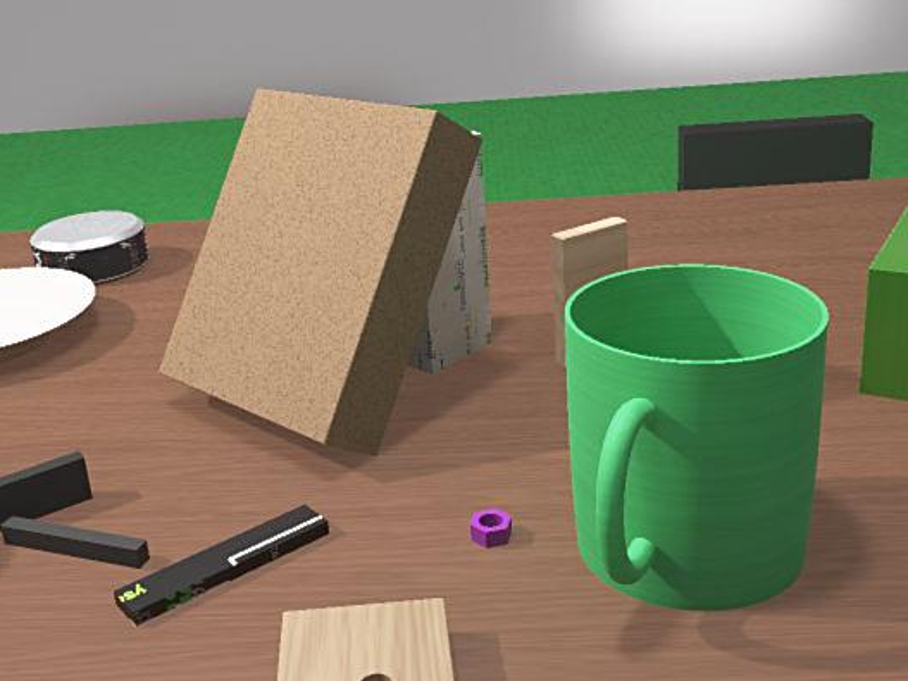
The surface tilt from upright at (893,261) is 90 degrees.
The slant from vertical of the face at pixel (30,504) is 0 degrees.
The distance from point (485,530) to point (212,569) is 117 mm.
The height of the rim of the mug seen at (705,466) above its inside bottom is 98 mm.
